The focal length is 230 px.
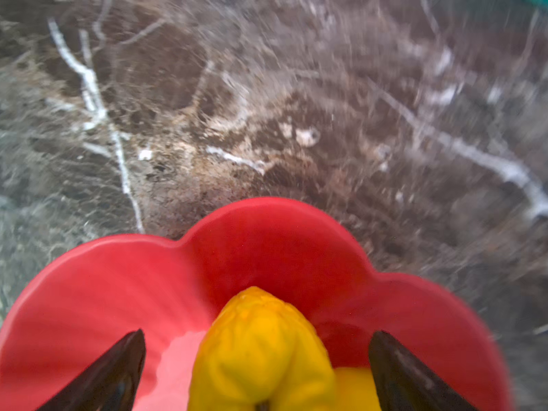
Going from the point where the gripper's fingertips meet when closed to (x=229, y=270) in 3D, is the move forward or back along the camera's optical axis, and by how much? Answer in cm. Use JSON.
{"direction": "forward", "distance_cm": 2.8}

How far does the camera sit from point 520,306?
0.166 m

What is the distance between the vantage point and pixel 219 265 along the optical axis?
0.382ft

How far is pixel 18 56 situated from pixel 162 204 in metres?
0.138

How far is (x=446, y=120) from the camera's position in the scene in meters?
0.178

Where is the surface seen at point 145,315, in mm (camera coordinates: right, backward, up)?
(-71, -120, -57)

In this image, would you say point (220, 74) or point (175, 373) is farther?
point (220, 74)

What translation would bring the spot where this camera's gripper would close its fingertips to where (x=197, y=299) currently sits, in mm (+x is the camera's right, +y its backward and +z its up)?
(-35, -33, 2)

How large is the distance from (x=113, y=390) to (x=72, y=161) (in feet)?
0.437

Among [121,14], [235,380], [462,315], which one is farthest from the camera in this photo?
[121,14]

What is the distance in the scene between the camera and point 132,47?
0.508 ft

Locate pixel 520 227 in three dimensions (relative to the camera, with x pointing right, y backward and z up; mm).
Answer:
(168, -174, -14)

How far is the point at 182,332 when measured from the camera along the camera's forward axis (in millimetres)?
133

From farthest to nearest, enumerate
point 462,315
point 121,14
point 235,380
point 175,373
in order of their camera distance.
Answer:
1. point 121,14
2. point 175,373
3. point 462,315
4. point 235,380

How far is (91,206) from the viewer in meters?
0.138

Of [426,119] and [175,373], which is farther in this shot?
[426,119]

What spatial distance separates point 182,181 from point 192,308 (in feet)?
0.243

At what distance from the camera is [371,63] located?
0.177 metres

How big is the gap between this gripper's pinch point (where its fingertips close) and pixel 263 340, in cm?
1.3

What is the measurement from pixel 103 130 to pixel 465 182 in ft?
0.818

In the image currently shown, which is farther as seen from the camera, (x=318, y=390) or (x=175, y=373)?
(x=175, y=373)

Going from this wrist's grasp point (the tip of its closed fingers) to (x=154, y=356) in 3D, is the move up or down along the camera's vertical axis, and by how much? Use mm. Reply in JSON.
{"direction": "down", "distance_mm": 31}

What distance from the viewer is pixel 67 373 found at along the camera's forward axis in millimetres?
100

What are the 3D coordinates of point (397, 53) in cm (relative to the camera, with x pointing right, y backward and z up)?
(9.0, -18.1, 10.4)

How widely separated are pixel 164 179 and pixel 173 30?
10.2cm

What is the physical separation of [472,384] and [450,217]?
95 millimetres

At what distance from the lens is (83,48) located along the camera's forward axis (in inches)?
5.92
